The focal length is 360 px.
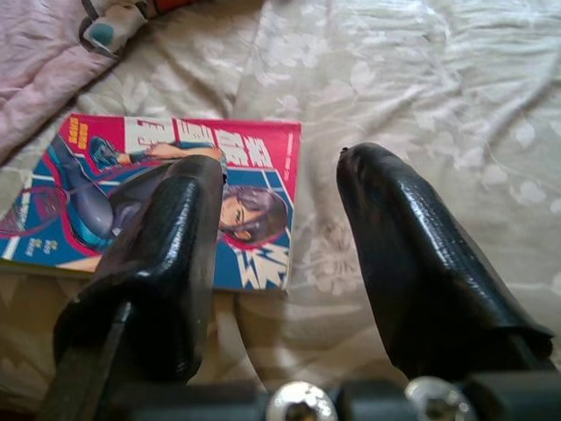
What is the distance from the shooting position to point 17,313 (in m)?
0.24

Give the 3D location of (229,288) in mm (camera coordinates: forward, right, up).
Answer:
(224, -31, -53)

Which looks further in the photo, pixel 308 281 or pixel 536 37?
pixel 536 37

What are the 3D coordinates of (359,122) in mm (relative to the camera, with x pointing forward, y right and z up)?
(319, 76, 78)

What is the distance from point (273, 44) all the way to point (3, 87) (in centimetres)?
27.1

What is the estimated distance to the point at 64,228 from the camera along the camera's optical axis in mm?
247

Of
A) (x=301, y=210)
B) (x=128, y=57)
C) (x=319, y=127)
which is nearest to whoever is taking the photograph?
(x=301, y=210)

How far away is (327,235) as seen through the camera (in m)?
0.25

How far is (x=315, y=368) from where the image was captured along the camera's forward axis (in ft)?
0.72

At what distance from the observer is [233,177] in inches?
10.68

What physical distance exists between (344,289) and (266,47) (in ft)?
0.94

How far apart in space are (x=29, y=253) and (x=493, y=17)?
0.53 meters

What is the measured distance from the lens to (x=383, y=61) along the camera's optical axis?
0.37m

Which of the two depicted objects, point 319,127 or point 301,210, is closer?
point 301,210

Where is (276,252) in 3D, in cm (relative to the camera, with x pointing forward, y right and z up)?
(23.3, 0.0, -3.0)

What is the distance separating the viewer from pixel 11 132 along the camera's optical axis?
0.30 metres

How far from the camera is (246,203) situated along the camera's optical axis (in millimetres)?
257

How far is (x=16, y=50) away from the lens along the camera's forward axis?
346 millimetres

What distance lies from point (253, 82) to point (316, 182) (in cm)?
14.1

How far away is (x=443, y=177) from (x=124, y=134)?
271 millimetres

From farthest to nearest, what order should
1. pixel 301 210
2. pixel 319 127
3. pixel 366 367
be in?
pixel 319 127
pixel 301 210
pixel 366 367

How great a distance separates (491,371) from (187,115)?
0.31m

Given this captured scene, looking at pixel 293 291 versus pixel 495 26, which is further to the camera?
pixel 495 26
